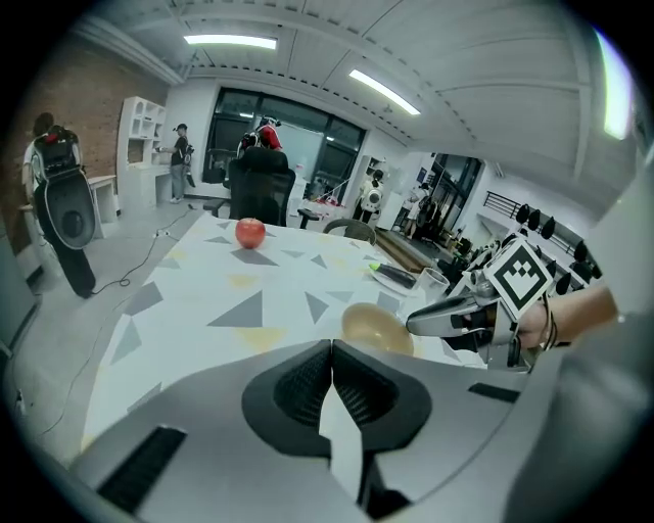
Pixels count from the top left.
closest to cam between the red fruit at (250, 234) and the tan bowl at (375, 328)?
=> The closer one is the tan bowl.
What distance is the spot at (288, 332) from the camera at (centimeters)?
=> Around 22.0 cm.
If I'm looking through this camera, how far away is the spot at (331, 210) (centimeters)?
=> Somewhere near 358.3 cm.
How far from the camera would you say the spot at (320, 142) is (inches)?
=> Approximately 119.8 in.
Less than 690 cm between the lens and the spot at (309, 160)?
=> yes
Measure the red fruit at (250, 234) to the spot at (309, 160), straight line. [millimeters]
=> Close to 3687 mm.
